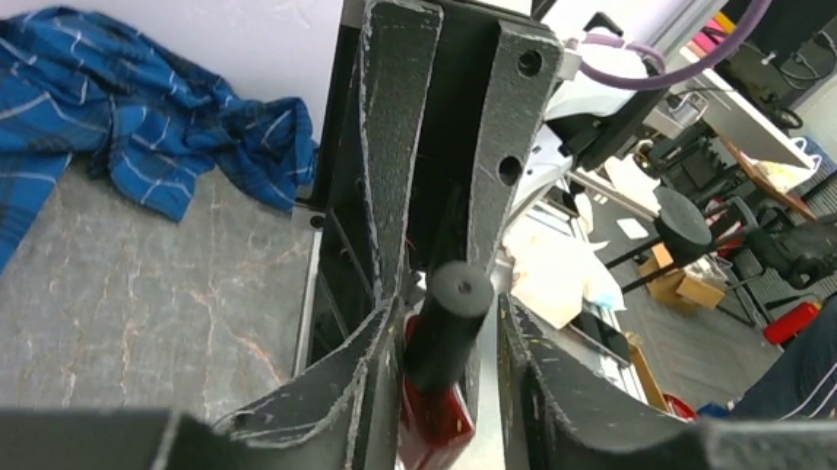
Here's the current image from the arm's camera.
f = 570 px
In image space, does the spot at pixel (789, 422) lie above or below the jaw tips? below
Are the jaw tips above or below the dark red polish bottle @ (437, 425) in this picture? above
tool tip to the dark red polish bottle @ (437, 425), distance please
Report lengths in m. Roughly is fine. 0.03
